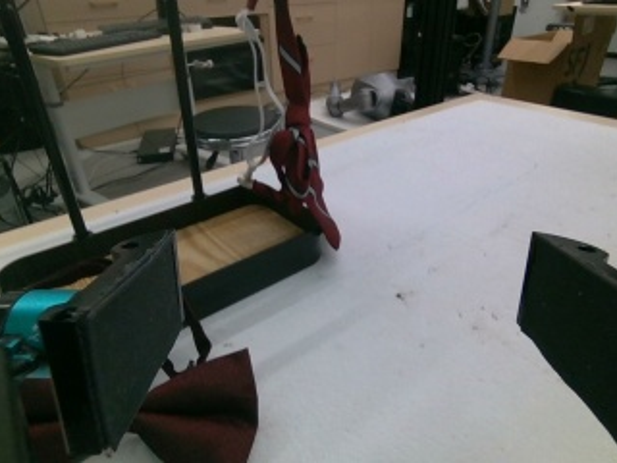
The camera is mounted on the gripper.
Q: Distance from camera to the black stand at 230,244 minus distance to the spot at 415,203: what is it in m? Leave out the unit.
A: -0.07
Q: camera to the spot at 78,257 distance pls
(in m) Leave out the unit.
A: 0.29
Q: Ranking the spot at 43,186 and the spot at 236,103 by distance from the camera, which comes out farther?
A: spot at 236,103
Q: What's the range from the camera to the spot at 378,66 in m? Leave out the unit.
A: 3.48
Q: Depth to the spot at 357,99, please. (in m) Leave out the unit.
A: 2.54
